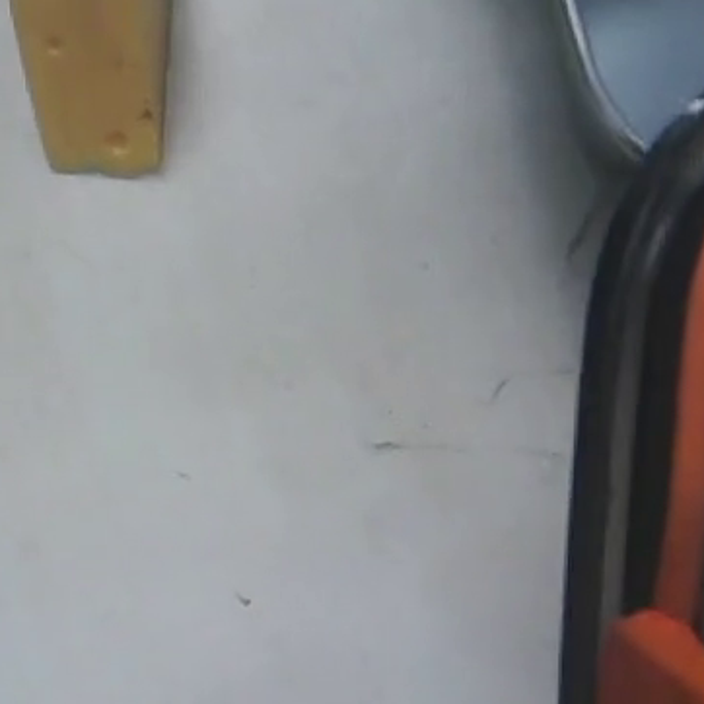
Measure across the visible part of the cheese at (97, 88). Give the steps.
Physical size ≈ 3.6 cm
Edges: (28, 88), (166, 88)
Apparent size = 166 − 28 = 138 px
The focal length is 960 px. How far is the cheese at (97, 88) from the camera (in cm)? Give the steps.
Distance = focal length × physical size / apparent size = 960 × 3.6 / 138 = 25.0 cm
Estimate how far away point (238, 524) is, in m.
0.268
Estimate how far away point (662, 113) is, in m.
0.246
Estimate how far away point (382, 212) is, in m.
0.258
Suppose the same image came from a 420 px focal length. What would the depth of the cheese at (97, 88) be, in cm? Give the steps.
Distance = focal length × physical size / apparent size = 420 × 3.6 / 138 = 11.0 cm
